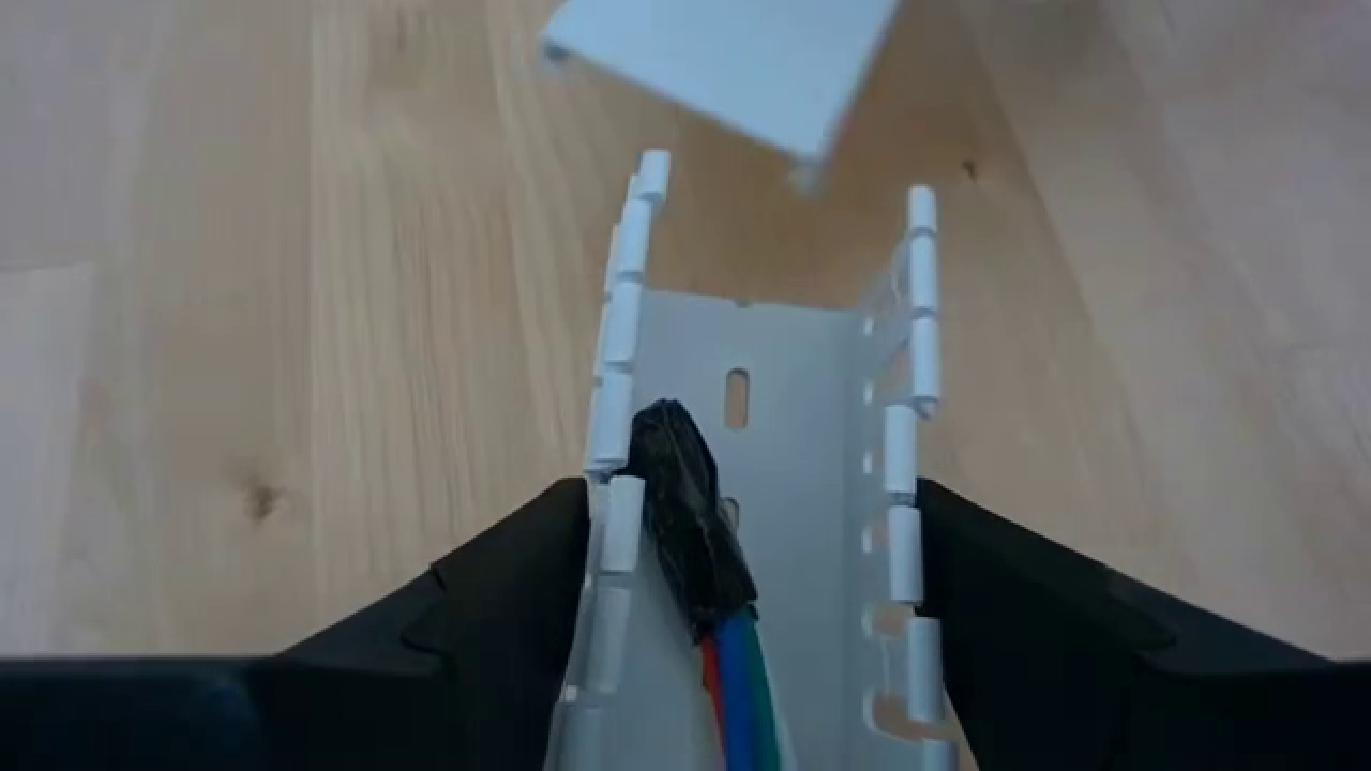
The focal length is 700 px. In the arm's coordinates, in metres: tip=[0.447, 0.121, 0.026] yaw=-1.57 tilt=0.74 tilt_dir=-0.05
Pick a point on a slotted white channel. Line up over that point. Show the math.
Slotted white channel: at (763, 437)
Where the gripper would land: (744, 530)
Error right in the picture ≈ 0.004 m
Error up in the picture ≈ 0.017 m
Picture right, in the arm's axes = (cos(yaw), sin(yaw)) = (cos(-1.57), sin(-1.57)) = (0.001, -1.000)
Picture up, in the arm's axes = (-sin(yaw), cos(yaw)) = (1.000, 0.001)
Move = error right * picture right + error up * picture up = 0.004 * (0.001, -1.000) + 0.017 * (1.000, 0.001) = (0.017, -0.004) m
New position = tip + move = (0.447, 0.121) + (0.017, -0.004) = (0.464, 0.117) m
Distance to move = sqrt(0.017^2 + (-0.004)^2) = 0.017 m
Already lined up (within 0.02 m)? 0.017 < 0.02, so yes
